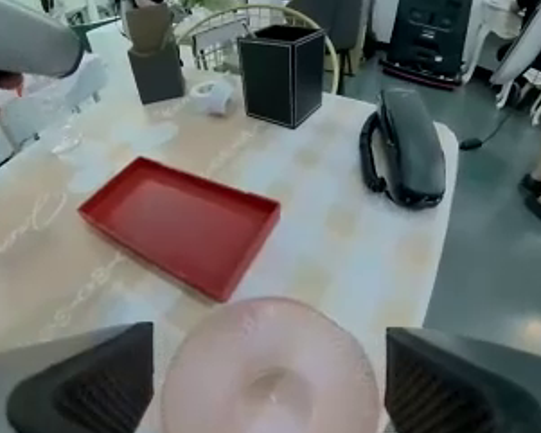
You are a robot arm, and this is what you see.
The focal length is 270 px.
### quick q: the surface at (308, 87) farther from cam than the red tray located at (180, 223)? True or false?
True.

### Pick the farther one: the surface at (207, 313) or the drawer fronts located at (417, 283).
Not visible.

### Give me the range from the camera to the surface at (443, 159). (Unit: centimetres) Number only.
24.5

